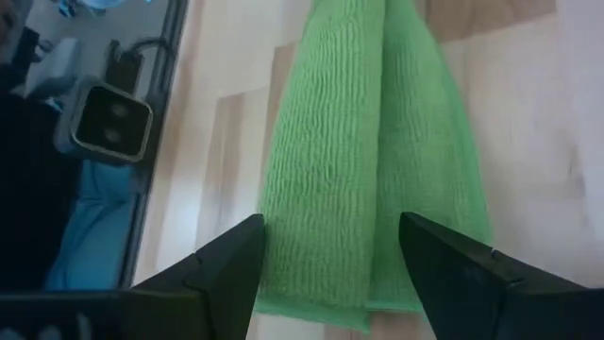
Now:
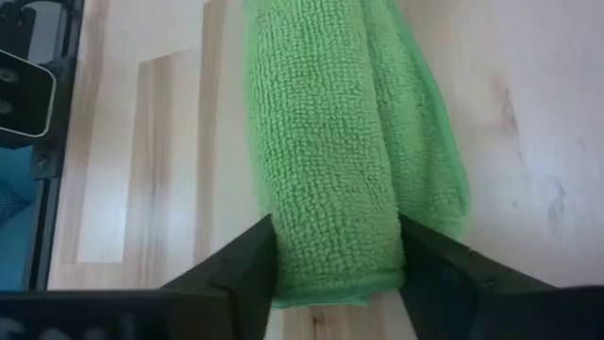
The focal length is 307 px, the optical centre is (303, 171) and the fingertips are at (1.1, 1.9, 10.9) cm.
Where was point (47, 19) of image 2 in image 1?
[151, 60]
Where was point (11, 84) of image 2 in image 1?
[121, 118]
